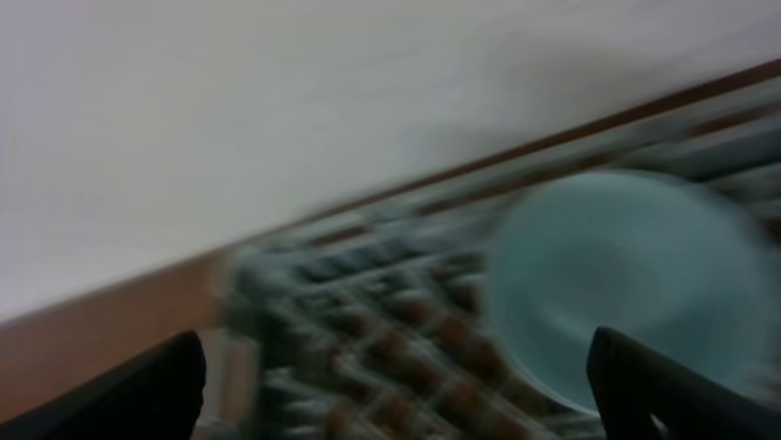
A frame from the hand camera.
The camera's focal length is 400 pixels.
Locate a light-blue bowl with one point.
(610, 281)
